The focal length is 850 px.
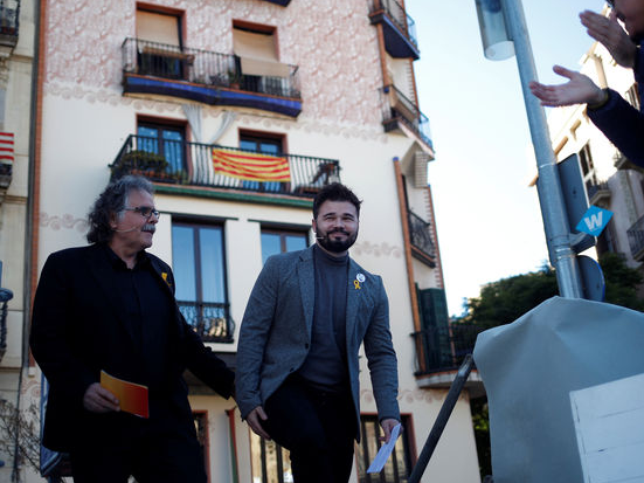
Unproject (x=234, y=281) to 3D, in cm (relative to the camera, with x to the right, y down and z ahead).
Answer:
(-198, 90, 1909)

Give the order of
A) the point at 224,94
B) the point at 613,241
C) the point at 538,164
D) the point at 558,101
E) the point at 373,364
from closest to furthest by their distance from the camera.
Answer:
1. the point at 558,101
2. the point at 373,364
3. the point at 538,164
4. the point at 224,94
5. the point at 613,241

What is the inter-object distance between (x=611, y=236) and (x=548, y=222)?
31.2 metres

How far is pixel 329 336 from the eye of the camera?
4.62 metres

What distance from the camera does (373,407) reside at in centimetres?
1909

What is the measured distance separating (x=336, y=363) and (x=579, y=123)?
35464 millimetres

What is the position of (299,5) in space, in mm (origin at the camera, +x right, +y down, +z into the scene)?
(-623, -6607, 23699)

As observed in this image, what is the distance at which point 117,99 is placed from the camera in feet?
65.7

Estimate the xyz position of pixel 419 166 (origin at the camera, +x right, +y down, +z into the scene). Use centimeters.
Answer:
(278, -215, 2435)

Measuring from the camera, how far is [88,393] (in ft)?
12.2

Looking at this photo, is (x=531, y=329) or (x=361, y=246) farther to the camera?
(x=361, y=246)

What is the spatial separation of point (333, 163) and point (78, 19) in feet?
23.3

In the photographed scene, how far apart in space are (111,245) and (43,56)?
16.6 metres

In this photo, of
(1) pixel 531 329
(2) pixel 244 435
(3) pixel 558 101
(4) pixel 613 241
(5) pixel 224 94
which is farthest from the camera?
(4) pixel 613 241

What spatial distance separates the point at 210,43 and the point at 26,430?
11.2m

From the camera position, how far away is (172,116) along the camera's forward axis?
2061 centimetres

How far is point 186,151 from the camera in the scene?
20.2 meters

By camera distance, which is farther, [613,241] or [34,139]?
[613,241]

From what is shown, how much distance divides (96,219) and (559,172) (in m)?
4.05

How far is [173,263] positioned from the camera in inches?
734

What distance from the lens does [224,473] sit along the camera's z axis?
17176 millimetres

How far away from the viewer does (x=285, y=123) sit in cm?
2197

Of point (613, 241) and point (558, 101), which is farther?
point (613, 241)
